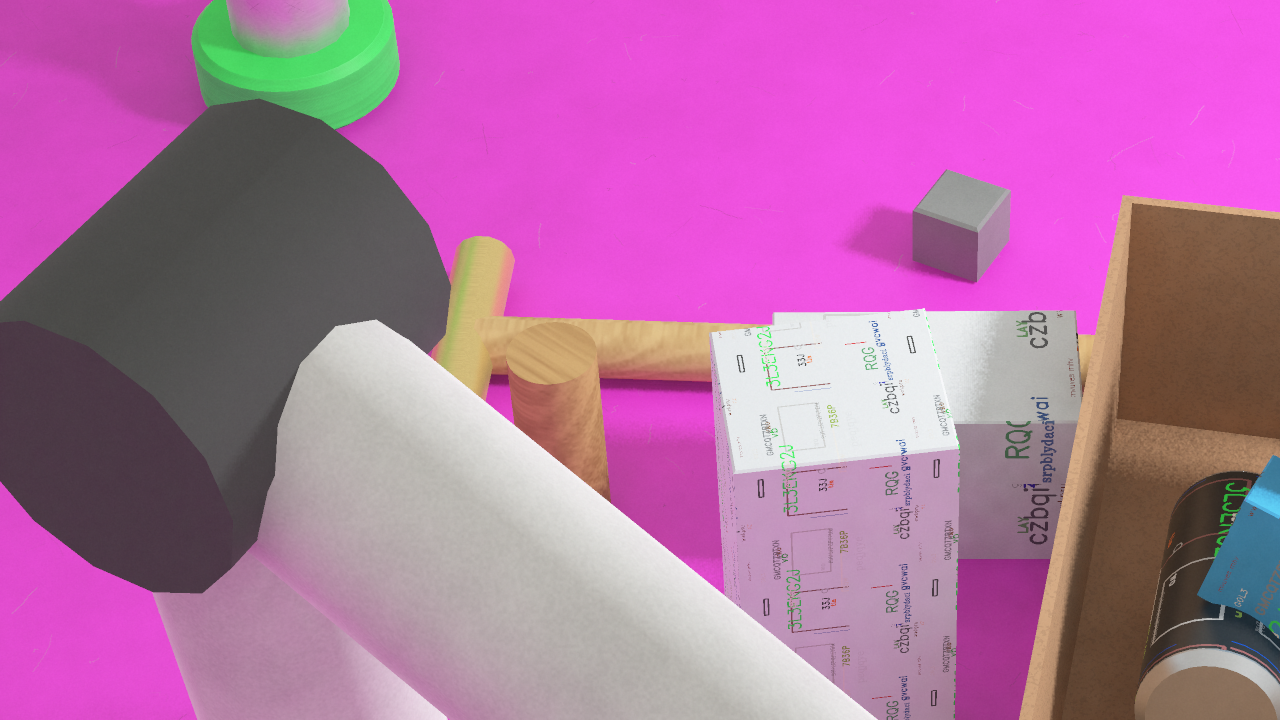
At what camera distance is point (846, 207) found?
1353 millimetres

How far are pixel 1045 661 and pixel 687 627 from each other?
1.800ft

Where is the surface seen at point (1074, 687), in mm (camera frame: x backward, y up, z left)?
(-1139, -124, -165)

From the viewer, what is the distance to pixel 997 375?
1.158 metres

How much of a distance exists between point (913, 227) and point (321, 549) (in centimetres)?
84.9

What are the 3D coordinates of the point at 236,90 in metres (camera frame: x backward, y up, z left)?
(-1.395, 0.125, 0.187)

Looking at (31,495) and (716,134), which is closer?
(31,495)

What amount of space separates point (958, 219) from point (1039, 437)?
0.176m

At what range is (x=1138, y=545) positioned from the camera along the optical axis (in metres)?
1.189

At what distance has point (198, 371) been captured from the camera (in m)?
0.469

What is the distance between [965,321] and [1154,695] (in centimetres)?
20.5

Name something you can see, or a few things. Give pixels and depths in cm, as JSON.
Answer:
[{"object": "cylinder", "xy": [560, 398], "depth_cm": 115.9}]

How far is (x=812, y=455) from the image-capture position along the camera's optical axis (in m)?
0.965

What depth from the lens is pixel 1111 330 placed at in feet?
3.719

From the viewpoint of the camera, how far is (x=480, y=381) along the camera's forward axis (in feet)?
4.119

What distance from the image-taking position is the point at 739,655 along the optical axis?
47.6cm

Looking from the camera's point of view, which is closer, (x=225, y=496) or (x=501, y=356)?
(x=225, y=496)
